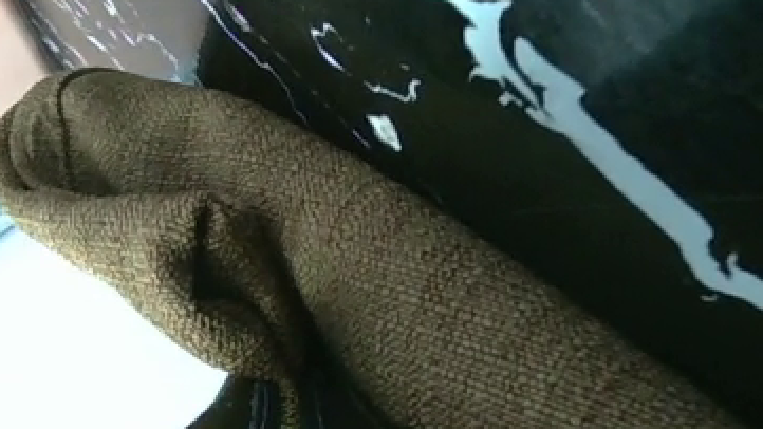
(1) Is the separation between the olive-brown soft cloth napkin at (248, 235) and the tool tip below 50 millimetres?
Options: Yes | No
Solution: Yes
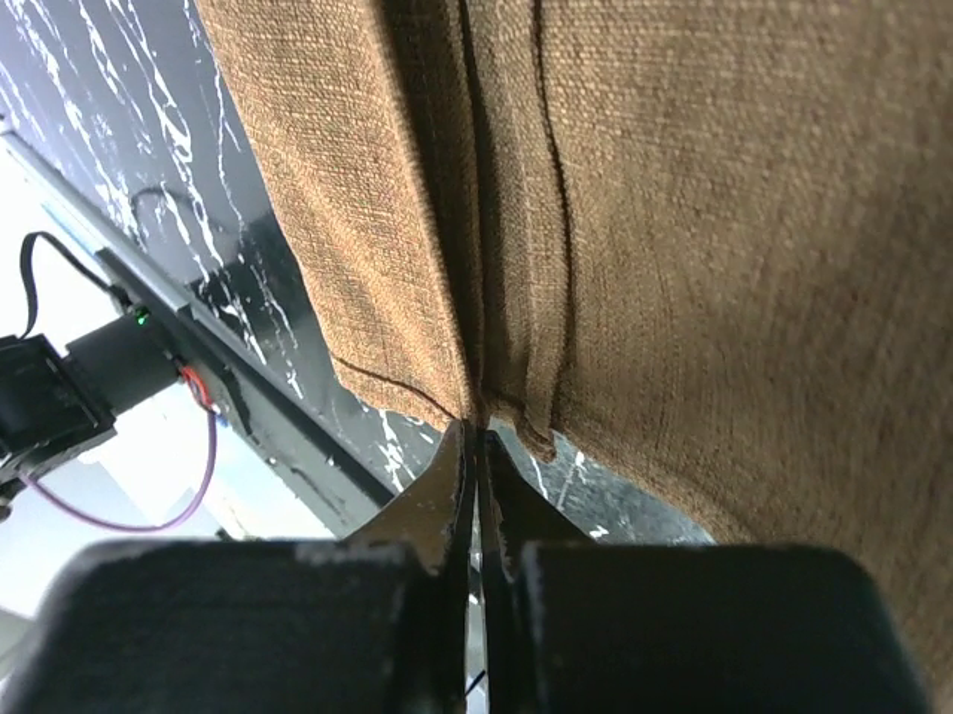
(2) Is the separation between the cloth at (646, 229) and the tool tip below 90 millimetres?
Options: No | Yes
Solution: Yes
